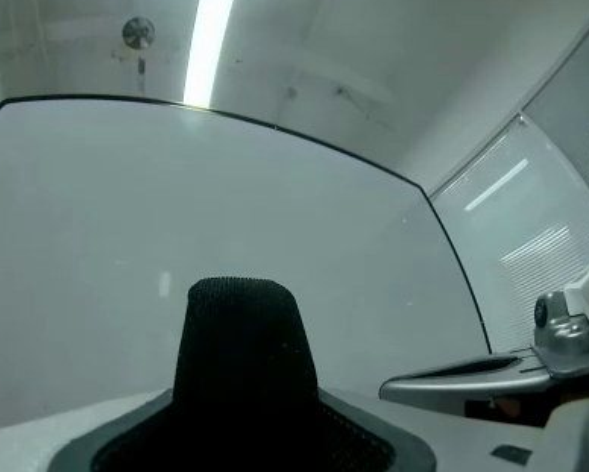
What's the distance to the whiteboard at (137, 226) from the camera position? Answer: Roughly 0.229 metres.
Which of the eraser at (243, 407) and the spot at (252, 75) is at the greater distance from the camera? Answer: The spot at (252, 75).
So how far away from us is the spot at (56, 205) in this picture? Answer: Roughly 0.189 metres.
